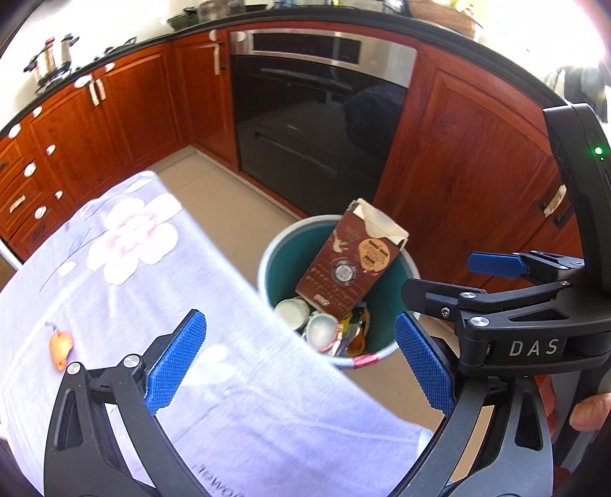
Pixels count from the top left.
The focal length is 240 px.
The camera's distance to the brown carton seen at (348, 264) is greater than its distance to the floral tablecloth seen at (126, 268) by 12.6 centimetres.
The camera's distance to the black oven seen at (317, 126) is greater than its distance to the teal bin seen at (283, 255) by 18.8 centimetres.
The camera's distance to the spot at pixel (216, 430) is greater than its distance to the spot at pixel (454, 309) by 6.1 centimetres.
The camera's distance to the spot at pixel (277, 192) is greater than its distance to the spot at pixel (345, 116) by 41.0 centimetres.
